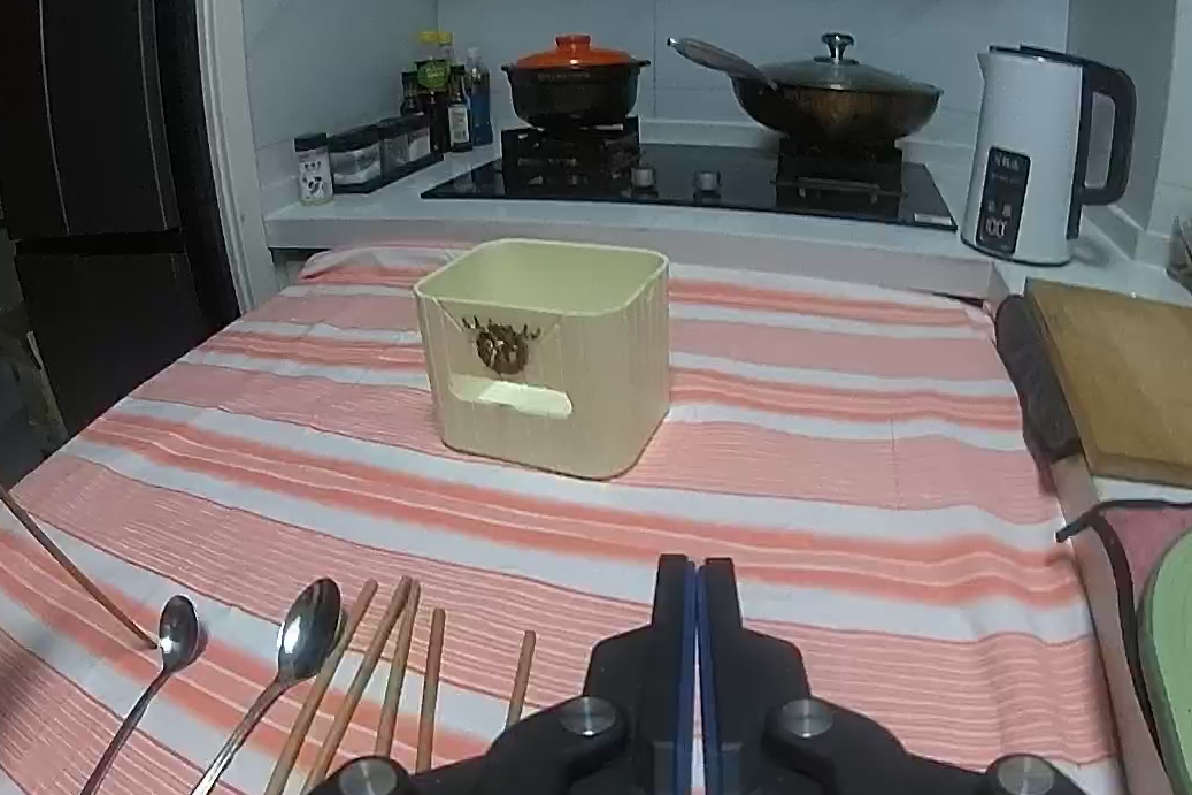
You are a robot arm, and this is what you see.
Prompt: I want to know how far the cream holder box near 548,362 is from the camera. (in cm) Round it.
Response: 45 cm

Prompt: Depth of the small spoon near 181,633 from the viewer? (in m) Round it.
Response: 0.31 m

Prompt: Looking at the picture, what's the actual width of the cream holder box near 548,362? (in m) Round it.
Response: 0.18 m

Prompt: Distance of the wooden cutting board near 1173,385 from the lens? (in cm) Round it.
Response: 45 cm

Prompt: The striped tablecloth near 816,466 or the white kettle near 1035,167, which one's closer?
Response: the striped tablecloth

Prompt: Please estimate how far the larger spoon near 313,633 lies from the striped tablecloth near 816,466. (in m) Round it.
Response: 0.35 m

